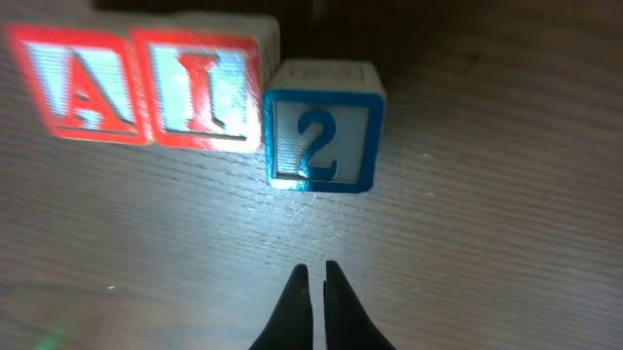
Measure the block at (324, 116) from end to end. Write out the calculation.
Actual size ≈ 3.9 cm
Edge pixels: (324, 60), (324, 191)
Size in the image = 191 - 60 = 131 px
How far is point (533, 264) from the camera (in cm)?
14.0
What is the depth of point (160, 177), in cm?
12.9
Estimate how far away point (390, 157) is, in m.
0.117
